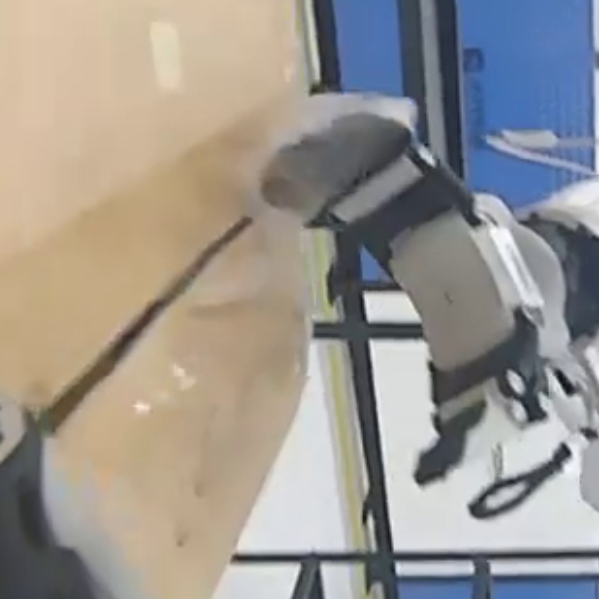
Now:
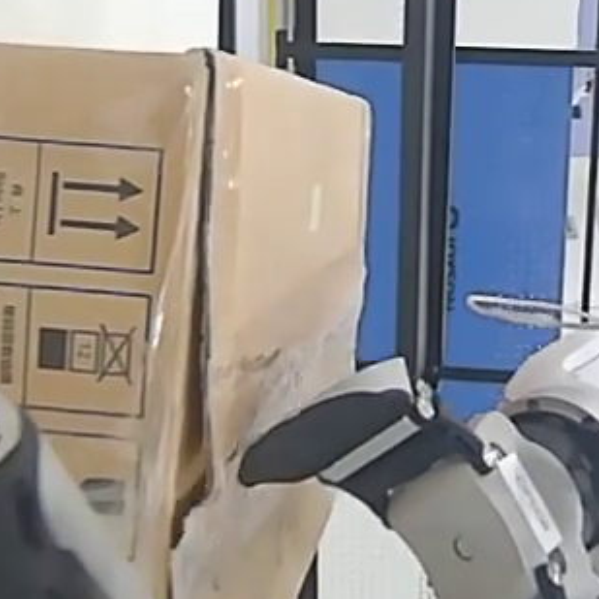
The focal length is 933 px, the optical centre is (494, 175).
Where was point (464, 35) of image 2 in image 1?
out of view
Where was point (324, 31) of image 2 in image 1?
out of view
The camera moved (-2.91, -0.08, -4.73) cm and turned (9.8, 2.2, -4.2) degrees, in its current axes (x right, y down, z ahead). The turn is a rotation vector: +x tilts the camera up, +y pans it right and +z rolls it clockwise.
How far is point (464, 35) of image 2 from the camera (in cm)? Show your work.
In image 1: out of view, so can't triangulate
Depth by eye: about 318.9 cm
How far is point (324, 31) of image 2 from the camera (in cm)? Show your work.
In image 1: out of view, so can't triangulate
Depth by eye: about 318.7 cm
